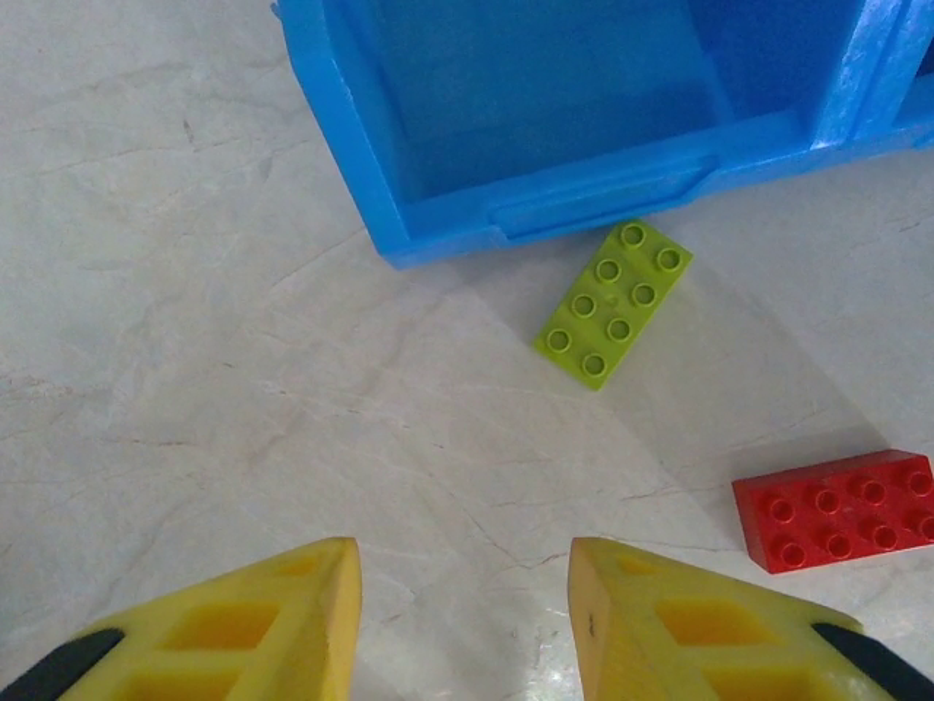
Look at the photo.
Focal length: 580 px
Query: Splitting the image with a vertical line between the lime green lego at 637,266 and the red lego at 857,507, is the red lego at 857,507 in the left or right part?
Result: right
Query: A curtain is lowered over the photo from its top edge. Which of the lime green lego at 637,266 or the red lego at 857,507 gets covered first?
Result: the lime green lego
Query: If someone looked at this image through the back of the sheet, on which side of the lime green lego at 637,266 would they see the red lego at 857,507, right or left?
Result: left
